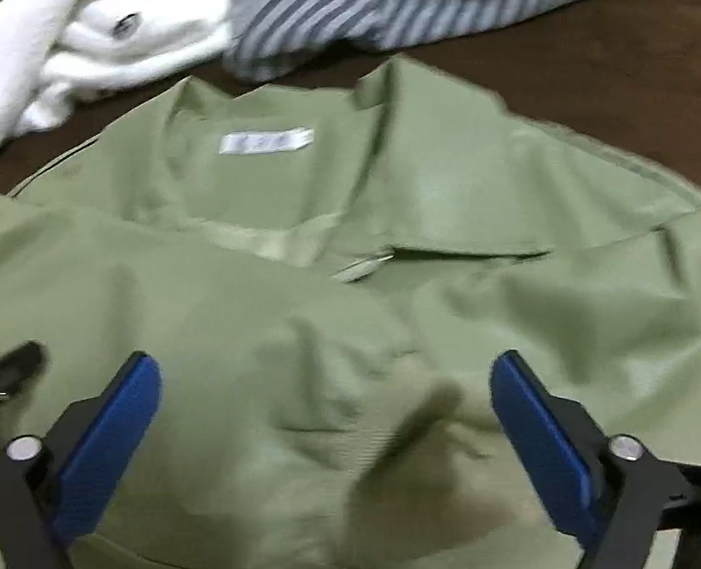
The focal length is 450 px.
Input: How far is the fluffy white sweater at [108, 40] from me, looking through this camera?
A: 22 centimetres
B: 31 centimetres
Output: B
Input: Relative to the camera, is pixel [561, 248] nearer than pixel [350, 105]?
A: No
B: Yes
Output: B
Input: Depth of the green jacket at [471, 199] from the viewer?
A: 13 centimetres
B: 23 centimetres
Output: B
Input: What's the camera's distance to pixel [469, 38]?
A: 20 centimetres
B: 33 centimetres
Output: B
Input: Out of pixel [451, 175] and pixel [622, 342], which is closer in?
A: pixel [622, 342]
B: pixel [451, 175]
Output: A
